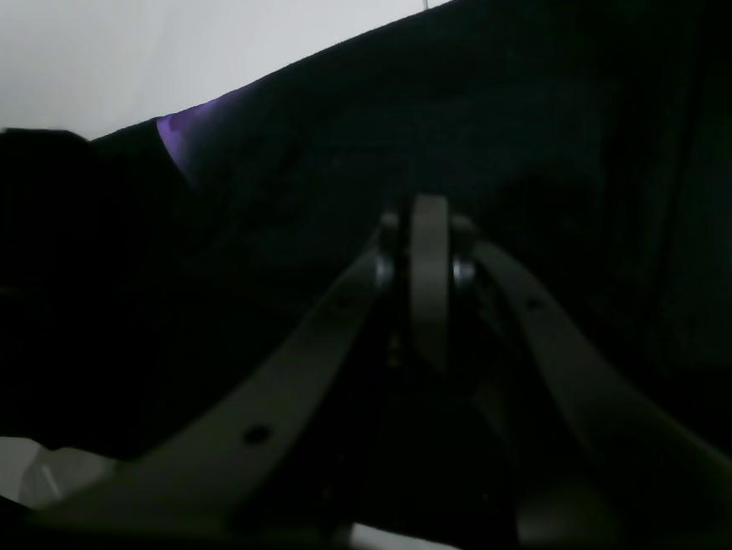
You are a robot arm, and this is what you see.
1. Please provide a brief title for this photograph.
Gripper Above Dark Fabric
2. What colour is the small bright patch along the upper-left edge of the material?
The small patch is purple.
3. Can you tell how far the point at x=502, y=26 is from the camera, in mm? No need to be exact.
Approx. 159 mm.
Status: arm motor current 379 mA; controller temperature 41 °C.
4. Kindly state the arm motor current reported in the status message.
379 mA
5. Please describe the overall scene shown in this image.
A large piece of very dark fabric fills most of the view, with a pale surface visible beyond its edges. The blurred, dark parts of a gripper extend into the frame from the bottom, and the image is dimly lit overall.
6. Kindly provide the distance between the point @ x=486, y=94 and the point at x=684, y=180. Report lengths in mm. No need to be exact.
Approx. 74 mm.
